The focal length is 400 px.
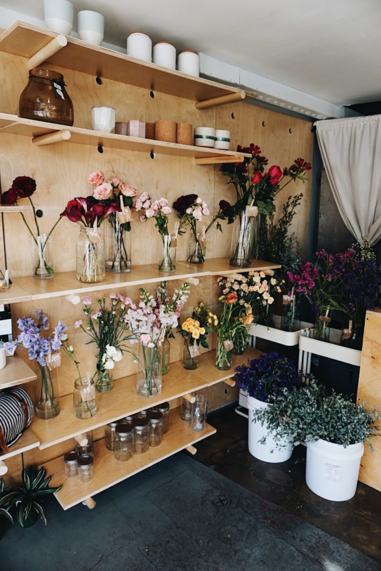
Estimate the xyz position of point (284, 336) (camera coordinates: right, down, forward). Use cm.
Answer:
(62, 34, 262)

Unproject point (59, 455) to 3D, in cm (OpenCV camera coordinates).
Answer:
(-71, 93, 216)

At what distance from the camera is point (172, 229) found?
2393 millimetres

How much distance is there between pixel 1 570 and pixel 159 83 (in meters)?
2.36

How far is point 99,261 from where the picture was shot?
1832mm

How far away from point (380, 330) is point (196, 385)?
107 cm

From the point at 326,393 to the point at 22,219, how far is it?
195 cm

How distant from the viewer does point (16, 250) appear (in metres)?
1.81

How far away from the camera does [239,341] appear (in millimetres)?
2742

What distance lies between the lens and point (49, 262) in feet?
6.11

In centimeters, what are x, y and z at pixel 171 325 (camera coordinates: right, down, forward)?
(-10, 21, 214)

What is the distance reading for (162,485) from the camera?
223cm

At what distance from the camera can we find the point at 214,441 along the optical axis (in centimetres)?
264

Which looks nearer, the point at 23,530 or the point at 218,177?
the point at 23,530

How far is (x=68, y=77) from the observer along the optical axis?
1.86m

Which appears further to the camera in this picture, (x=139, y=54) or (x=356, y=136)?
(x=356, y=136)

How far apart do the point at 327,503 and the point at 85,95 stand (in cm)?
245

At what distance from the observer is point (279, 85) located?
2705 mm

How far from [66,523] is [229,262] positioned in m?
1.70

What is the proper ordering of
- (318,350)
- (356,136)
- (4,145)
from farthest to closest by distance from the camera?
(356,136), (318,350), (4,145)

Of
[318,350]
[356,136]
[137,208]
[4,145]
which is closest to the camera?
[4,145]

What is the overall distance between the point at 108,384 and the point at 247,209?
1.29 metres

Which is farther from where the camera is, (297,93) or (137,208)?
(297,93)
